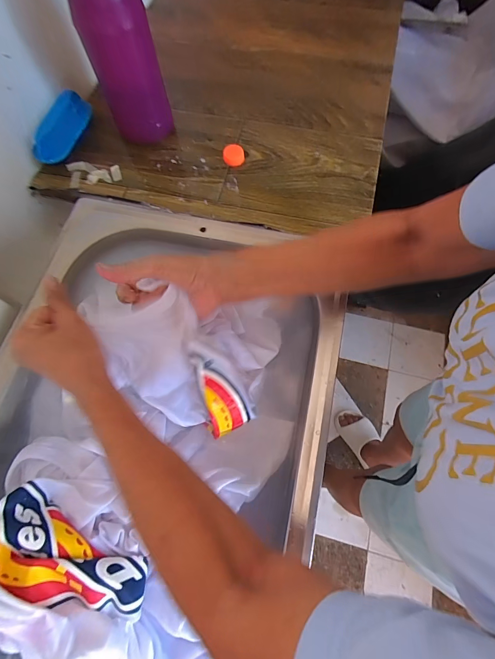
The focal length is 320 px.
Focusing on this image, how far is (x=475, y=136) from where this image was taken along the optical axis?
2.701ft

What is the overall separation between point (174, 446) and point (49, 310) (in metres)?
0.201

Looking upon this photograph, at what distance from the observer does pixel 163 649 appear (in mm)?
306

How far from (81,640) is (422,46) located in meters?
1.353

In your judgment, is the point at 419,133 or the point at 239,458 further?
the point at 419,133

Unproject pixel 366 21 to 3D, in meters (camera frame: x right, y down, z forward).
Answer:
(0.225, -0.584, 0.609)

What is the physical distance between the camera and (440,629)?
133mm

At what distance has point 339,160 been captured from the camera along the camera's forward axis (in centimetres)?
49.4

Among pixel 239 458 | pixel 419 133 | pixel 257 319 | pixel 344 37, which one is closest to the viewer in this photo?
pixel 239 458

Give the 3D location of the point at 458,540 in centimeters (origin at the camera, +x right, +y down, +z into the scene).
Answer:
(11.4, 11.4, 17.3)

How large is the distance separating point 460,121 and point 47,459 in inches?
50.87

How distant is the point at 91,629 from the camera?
0.283 meters

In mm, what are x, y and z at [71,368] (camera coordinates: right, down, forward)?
(-157, 35, 287)

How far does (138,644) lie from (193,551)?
0.549ft

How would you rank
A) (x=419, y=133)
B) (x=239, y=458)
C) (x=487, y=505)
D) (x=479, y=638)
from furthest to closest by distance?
(x=419, y=133) → (x=239, y=458) → (x=487, y=505) → (x=479, y=638)

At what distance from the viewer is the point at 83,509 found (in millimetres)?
336

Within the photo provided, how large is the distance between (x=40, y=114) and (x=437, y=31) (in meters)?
1.034

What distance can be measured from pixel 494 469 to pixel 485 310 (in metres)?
0.109

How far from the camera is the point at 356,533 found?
103.0 cm

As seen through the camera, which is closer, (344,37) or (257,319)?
(257,319)

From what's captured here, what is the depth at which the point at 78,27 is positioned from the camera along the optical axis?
37.6 cm

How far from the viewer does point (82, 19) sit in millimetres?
368

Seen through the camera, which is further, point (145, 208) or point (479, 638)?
point (145, 208)
